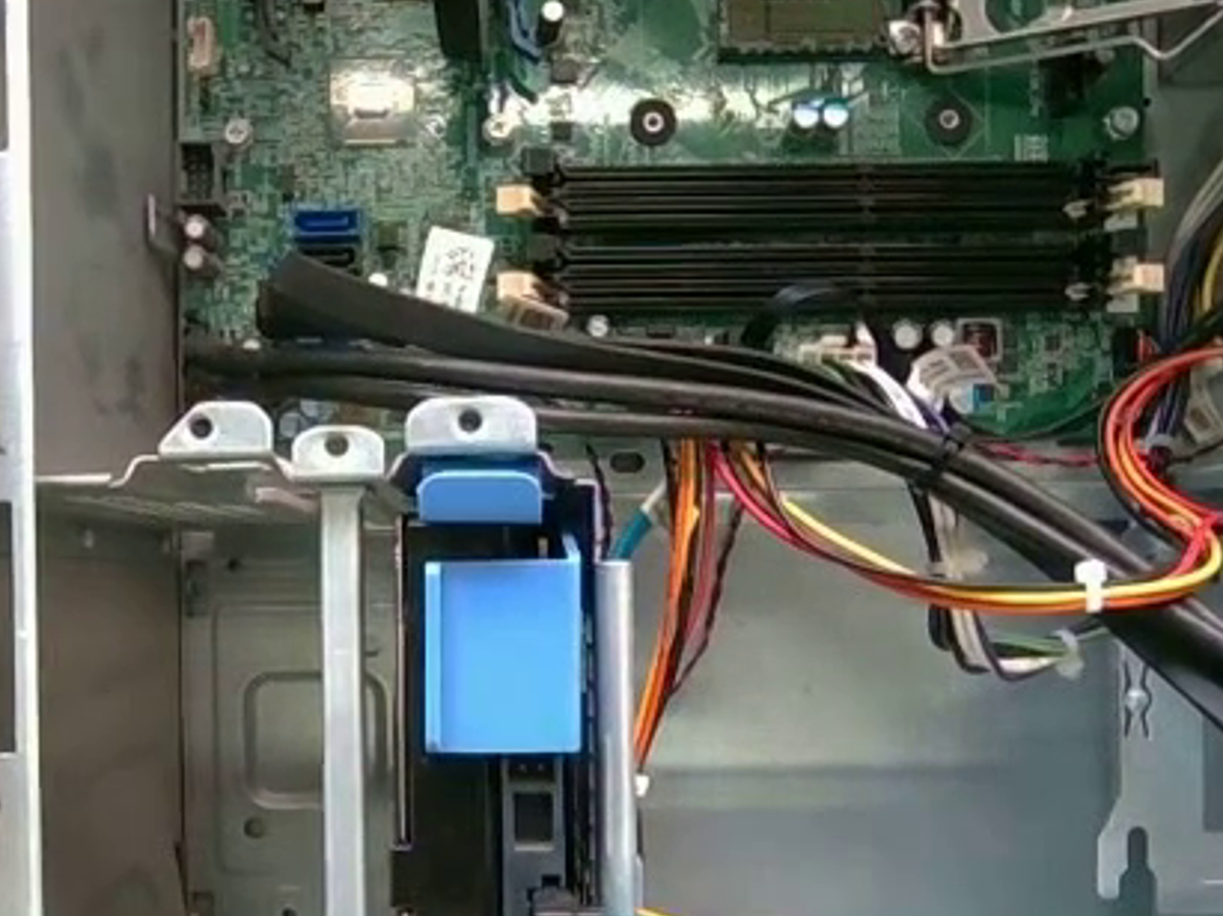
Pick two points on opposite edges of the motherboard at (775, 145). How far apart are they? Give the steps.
Real size ~ 24.2 cm
Edges: (183, 145), (1144, 145)
Apparent size = 1144 - 183 = 961 px
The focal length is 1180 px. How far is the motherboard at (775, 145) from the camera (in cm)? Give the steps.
Depth = focal length * real size / apparent size = 1180 * 24.2 / 961 = 29.7 cm
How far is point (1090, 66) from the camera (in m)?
0.293
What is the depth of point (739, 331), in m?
0.292
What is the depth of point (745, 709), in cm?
31.7
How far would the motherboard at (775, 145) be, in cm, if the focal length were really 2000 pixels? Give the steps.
Depth = focal length * real size / apparent size = 2000 * 24.2 / 961 = 50.4 cm
